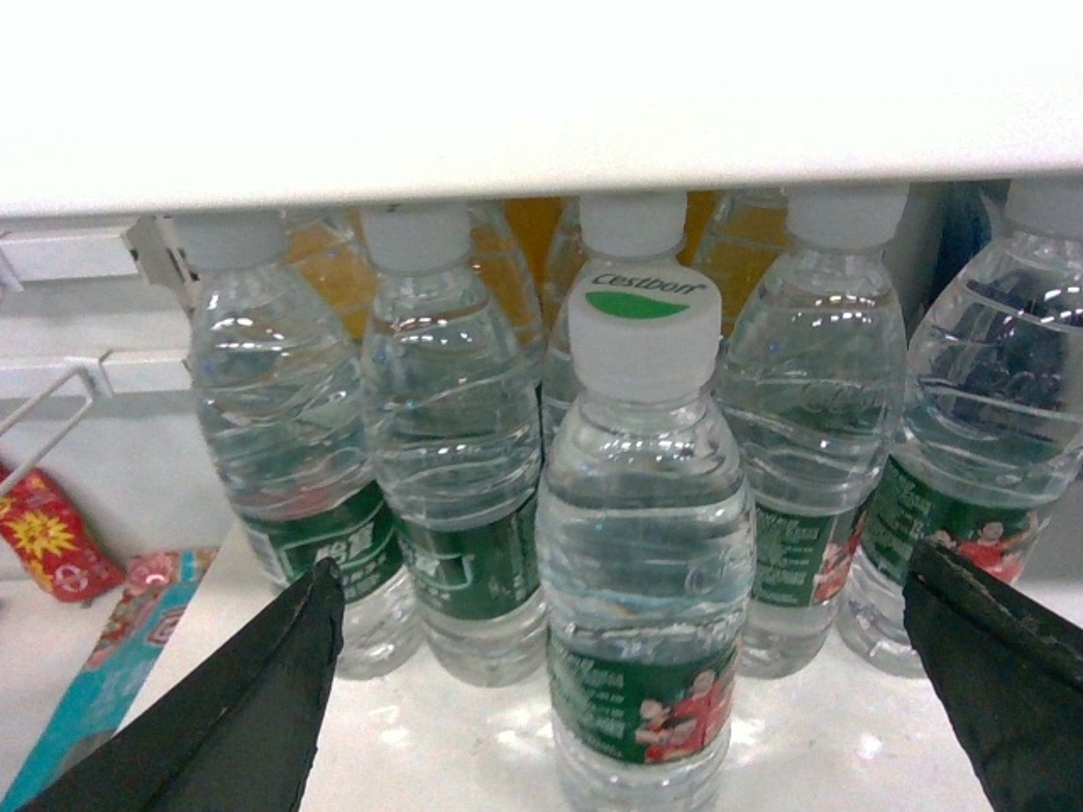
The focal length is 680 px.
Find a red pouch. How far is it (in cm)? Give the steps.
Location: (43, 528)
Edge pixels: (12, 487), (93, 595)
Size in pixels = sqrt((93 - 12)^2 + (595 - 487)^2) = 135 px
Real size: about 13.1 cm
Depth = focal length * real size / size in pixels = 680 * 13.1 / 135 = 66.0 cm
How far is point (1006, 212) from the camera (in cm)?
20.3
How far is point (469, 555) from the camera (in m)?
0.252
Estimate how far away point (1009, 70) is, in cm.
9.6
